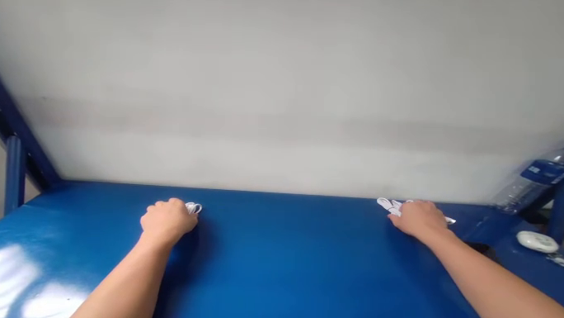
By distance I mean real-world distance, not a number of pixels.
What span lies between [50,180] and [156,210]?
0.360m

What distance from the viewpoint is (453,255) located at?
38.3 cm

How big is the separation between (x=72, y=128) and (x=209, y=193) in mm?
318

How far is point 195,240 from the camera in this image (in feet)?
1.522

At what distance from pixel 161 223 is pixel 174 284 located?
13.5 cm

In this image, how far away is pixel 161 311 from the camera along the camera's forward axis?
1.108 feet

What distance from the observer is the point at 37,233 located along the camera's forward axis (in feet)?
1.438

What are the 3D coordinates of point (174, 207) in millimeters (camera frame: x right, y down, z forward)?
(-182, 110, 424)

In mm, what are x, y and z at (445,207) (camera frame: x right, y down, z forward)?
(406, 166, 669)

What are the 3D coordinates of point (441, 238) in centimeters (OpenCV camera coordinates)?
(25.8, 17.4, 42.0)

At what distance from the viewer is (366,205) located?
23.69 inches

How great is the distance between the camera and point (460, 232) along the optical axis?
692 mm

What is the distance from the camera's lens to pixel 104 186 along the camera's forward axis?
616 millimetres

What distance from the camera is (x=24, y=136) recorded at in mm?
537

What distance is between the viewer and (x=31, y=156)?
1.813ft
